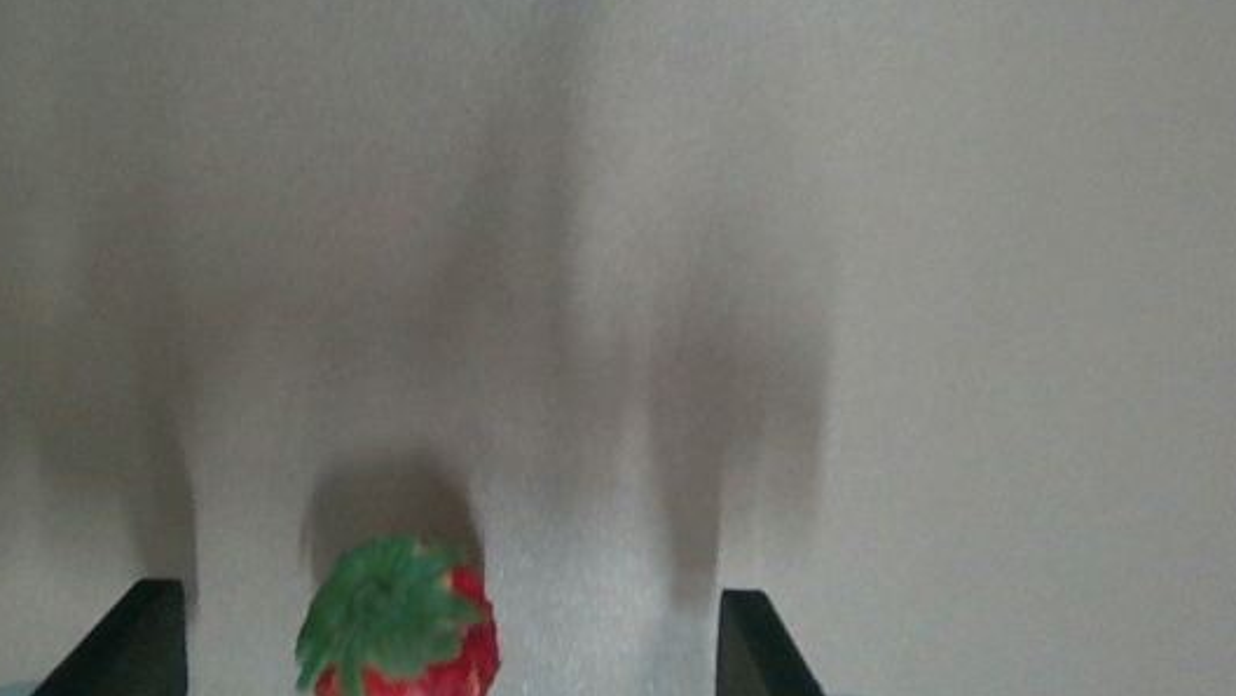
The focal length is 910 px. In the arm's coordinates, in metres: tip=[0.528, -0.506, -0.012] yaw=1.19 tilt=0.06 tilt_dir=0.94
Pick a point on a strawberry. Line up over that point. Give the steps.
Strawberry: pixel (396, 647)
Where the gripper would land: (453, 639)
Offset right in the image ≈ -0.009 m
Offset up in the image ≈ 0.014 m
Image right, in the arm's axes = (cos(yaw), sin(yaw)) = (cos(1.19), sin(1.19)) = (0.372, 0.928)
Image up, in the arm's axes = (-sin(yaw), cos(yaw)) = (-0.928, 0.372)
Move = offset right × image right + offset up × image up = -0.009 × (0.372, 0.928) + 0.014 × (-0.928, 0.372) = (-0.016, -0.003) m
Target = tip + move = (0.528, -0.506) + (-0.016, -0.003) = (0.512, -0.509) m
Length of the move = √((-0.016)² + (-0.003)²) = 0.016 m
Lined up to begin with (within 0.02 m)? 0.016 < 0.02, so yes
